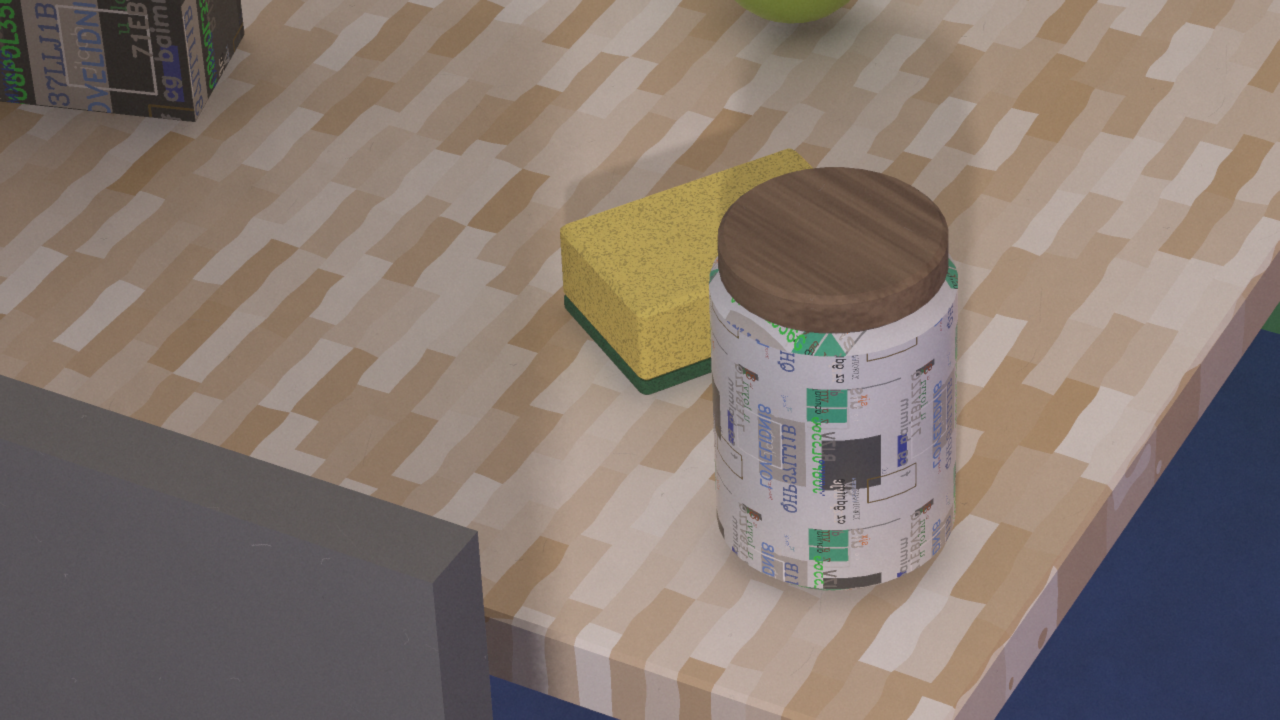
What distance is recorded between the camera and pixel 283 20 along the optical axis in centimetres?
163.5

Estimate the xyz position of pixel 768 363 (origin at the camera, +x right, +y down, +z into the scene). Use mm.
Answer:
(41, 1, 1291)

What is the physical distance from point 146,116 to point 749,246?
1.214 ft

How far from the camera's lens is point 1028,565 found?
1.355 m

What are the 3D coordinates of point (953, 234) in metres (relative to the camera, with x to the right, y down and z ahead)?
(0.115, -0.046, 1.503)

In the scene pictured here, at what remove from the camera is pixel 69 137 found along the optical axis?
1.575 m

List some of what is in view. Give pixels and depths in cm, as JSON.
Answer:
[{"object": "jar", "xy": [834, 378], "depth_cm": 128.6}]

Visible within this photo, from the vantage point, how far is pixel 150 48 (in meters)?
1.562

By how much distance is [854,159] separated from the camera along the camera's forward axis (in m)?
1.543

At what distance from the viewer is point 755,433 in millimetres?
1313

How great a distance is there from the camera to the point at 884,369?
128.7 cm

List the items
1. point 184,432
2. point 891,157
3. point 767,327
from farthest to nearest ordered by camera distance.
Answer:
point 891,157
point 184,432
point 767,327

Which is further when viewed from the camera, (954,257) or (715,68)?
(715,68)

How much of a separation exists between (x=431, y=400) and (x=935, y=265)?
0.228 meters

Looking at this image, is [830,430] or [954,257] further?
[954,257]

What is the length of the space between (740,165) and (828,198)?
6.61 inches

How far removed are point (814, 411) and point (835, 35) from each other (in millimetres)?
348

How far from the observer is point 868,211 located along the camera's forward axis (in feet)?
4.289
